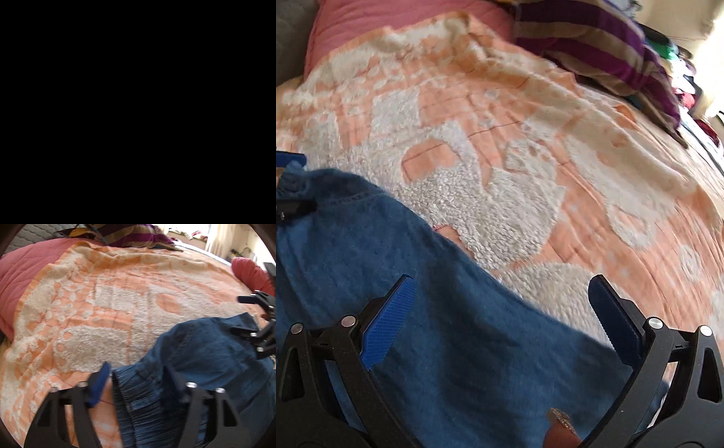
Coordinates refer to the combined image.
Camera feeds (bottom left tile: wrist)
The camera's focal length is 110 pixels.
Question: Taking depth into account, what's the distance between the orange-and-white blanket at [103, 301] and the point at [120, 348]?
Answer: 98 millimetres

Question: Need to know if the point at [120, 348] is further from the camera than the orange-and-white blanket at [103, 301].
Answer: No

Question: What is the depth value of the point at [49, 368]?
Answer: 110 millimetres

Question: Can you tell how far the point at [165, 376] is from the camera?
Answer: 92 millimetres

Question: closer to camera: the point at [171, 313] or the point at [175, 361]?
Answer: The point at [175, 361]

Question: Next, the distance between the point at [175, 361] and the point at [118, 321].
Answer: 96 millimetres

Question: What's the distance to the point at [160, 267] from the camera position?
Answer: 263 millimetres

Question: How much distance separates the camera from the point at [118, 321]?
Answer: 152 millimetres

